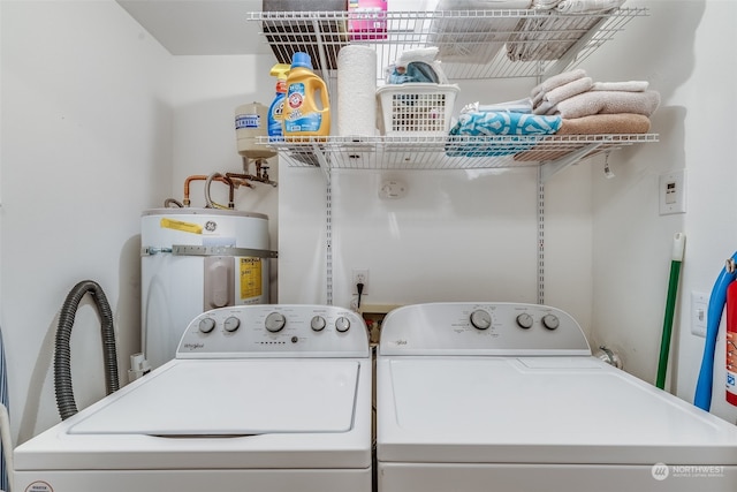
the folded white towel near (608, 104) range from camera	123 centimeters
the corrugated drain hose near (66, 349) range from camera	133 centimeters
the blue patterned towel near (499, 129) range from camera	124 centimeters
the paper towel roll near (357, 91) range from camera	127 centimeters
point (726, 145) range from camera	107 centimeters
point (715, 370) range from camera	107 centimeters
